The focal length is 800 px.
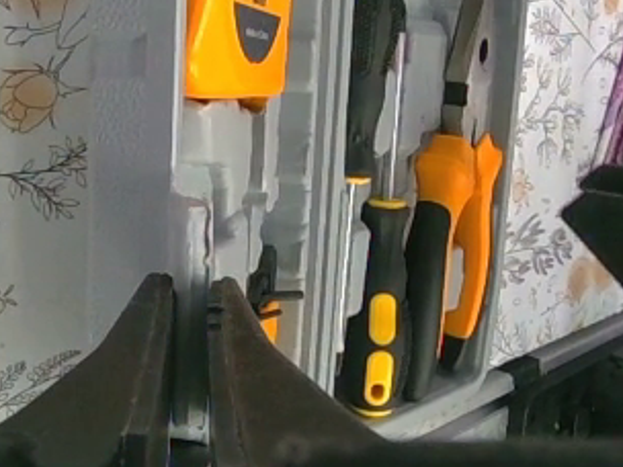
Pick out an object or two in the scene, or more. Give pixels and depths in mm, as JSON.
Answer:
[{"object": "case", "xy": [142, 62], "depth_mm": 143}]

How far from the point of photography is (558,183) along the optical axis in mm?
453

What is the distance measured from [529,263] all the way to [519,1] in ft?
0.51

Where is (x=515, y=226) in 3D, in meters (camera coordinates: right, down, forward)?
(0.103, -0.004, 0.425)

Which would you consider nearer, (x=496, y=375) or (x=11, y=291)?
(x=11, y=291)

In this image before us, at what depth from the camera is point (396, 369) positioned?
1.034ft

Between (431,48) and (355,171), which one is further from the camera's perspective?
(431,48)

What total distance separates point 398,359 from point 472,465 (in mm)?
284

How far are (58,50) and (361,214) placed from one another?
13.1 cm

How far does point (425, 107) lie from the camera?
1.027 feet

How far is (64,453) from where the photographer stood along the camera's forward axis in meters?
0.07

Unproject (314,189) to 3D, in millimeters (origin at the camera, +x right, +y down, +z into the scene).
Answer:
(0, -15, 265)

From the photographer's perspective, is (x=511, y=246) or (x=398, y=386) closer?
(x=398, y=386)

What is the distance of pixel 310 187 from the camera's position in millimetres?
263

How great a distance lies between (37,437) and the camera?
74mm

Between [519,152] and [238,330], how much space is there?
326 millimetres

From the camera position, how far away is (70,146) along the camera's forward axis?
219 mm

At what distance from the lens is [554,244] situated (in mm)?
464
